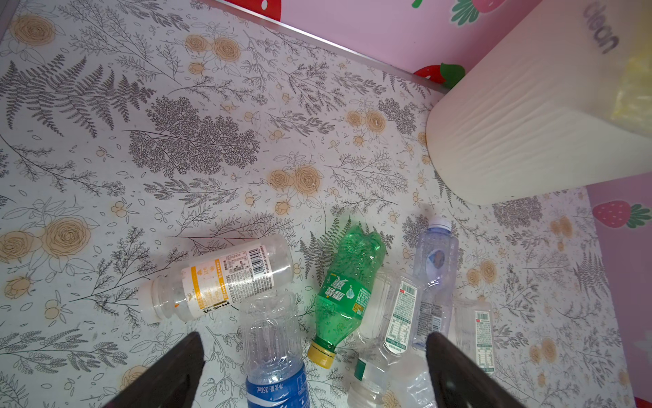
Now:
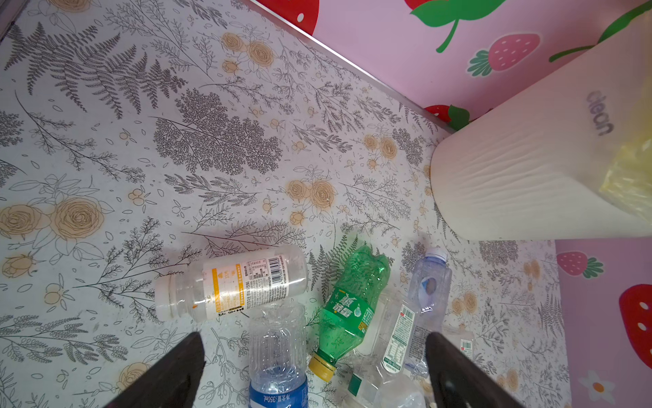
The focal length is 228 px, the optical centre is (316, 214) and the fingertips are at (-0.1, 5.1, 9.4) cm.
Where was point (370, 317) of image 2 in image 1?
[366, 298]
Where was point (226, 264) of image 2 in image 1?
[206, 261]
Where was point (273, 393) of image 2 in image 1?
[265, 383]
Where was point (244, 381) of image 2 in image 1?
[244, 375]
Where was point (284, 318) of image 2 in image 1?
[272, 308]
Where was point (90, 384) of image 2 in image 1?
[96, 389]
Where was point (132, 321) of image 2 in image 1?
[128, 327]
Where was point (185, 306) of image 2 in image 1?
[170, 307]
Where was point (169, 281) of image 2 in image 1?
[152, 284]
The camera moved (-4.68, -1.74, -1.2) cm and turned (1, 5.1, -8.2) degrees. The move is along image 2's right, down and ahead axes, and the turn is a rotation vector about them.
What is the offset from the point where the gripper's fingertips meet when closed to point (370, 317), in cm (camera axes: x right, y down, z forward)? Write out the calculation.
In image 1: (366, 298)
Lens distortion: small
Corrected for the turn = (366, 298) rotated by (-1, -5.1, 8.2) degrees = (333, 306)
Shift in x = 333 - 370 = -37 px
Pixels from centre = 333 - 316 = 17 px
Depth = (focal length · move right - pixels from centre · move ahead) / shift = (228 · (-4.68) - 17 · (-1.2)) / (-37) = (-1067.04 - (-20.4)) / (-37) = -1046.64 / (-37) = 28.3 cm
Right of the camera ≈ 6.7 cm
Down from the camera ≈ 12.0 cm
Offset = (right, down, depth) - fingertips = (6.7, 12.0, 28.3) - (-0.1, 5.1, 9.4) = (6.8, 6.9, 18.9) cm
Between the fingers? no
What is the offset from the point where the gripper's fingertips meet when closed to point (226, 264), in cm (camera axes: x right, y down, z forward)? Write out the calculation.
In image 1: (206, 261)
Lens distortion: small
Corrected for the turn = (206, 261) rotated by (-1, -5.1, 8.2) degrees = (173, 249)
Shift in x = 173 - 226 = -53 px
Pixels from centre = 173 - 316 = -143 px
Depth = (focal length · move right - pixels from centre · move ahead) / shift = (228 · (-4.68) - (-143) · (-1.2)) / (-53) = (-1067.04 - 171.6) / (-53) = -1238.64 / (-53) = 23.4 cm
Right of the camera ≈ -9.3 cm
Down from the camera ≈ 4.7 cm
Offset = (right, down, depth) - fingertips = (-9.3, 4.7, 23.4) - (-0.1, 5.1, 9.4) = (-9.2, -0.4, 14.0) cm
Between the fingers? no
